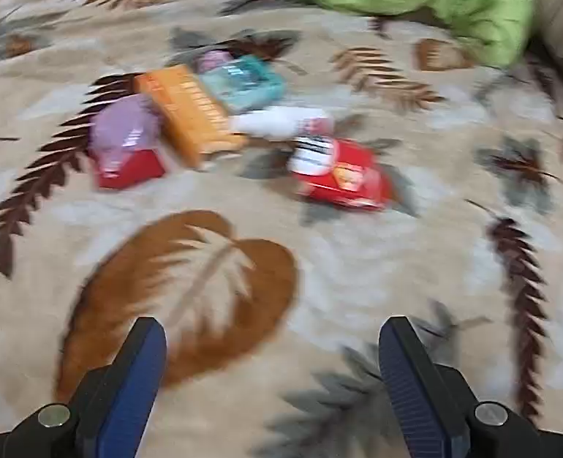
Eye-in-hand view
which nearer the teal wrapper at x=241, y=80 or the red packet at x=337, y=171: The red packet.
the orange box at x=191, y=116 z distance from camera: 33.8 cm.
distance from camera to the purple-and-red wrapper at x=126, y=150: 29.3 cm.
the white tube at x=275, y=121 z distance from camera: 35.5 cm.
